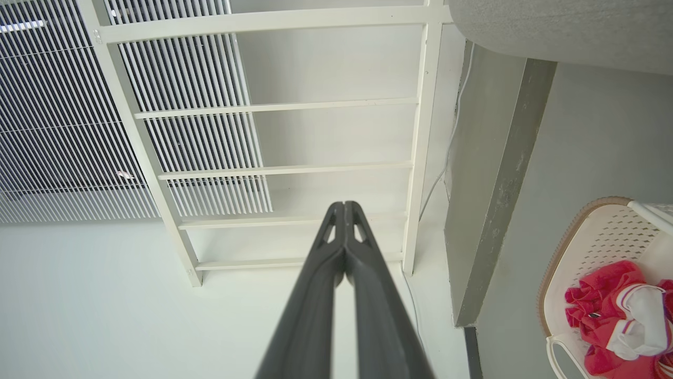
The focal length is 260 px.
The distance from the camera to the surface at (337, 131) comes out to 102.7 cm.
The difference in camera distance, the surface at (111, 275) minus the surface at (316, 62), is 17.1 cm.
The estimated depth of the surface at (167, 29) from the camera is 63.9 cm.
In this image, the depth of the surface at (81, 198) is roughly 106.4 cm.
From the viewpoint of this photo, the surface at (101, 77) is 78.8 cm away.
